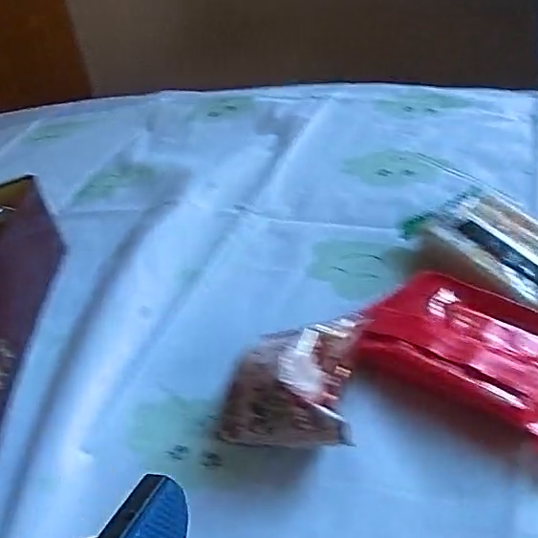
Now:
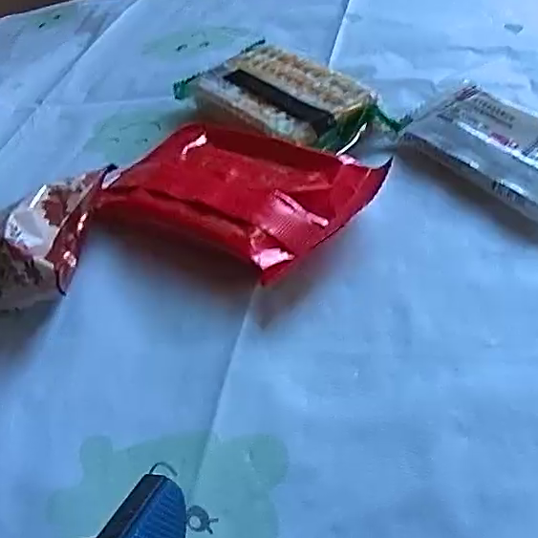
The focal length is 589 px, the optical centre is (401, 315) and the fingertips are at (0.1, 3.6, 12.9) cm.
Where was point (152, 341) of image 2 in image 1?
[430, 491]
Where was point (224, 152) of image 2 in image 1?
[474, 312]
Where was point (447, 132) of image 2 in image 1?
out of view
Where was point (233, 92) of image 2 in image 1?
[468, 245]
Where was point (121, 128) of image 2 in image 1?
[343, 257]
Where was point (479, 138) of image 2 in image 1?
out of view
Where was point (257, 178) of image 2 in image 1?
[514, 345]
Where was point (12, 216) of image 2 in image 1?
[284, 359]
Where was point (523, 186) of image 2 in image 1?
out of view
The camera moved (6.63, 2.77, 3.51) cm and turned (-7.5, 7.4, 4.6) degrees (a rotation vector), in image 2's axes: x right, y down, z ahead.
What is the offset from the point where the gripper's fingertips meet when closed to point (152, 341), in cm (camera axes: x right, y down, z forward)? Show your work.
Match in image 1: (430, 491)
Lens distortion: too large to triangulate
Estimated depth ≈ 17.0 cm
Right of the camera ≈ -7.7 cm
Down from the camera ≈ 0.8 cm
From the fingertips = (right, down, depth) − fingertips = (-7.7, 0.8, 17.0) − (0.1, 3.6, 12.9) = (-7.8, -2.8, 4.1) cm
Is that point where the fingertips would close? no
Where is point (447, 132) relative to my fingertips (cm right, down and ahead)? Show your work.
Match in image 1: out of view, so can't triangulate
Estimated depth ≈ 21.9 cm
Right of the camera ≈ 1.8 cm
Down from the camera ≈ -7.1 cm
From the fingertips = (right, down, depth) − fingertips = (1.8, -7.1, 21.9) − (0.1, 3.6, 12.9) = (1.7, -10.7, 9.0) cm
Is that point where the fingertips would close? no
